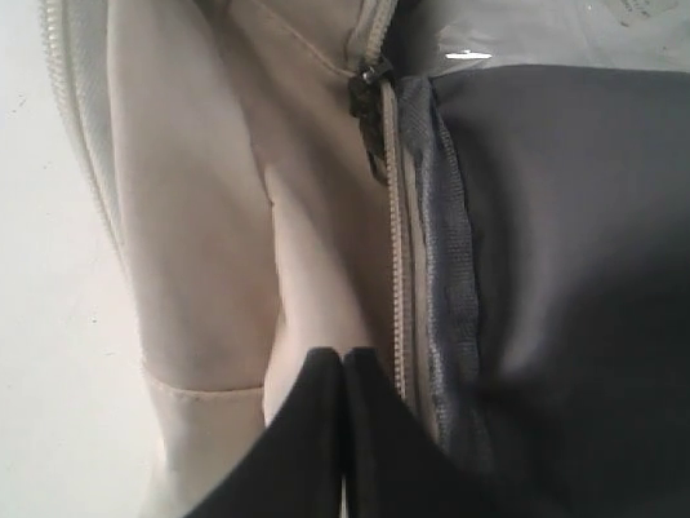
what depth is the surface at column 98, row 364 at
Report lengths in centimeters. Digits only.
28.5
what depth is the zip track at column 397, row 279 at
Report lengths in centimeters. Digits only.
13.8
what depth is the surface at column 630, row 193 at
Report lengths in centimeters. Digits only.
12.6
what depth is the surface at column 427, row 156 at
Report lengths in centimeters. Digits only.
14.0
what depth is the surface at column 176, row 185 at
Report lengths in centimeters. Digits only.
13.1
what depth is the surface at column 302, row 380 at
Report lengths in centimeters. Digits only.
10.2
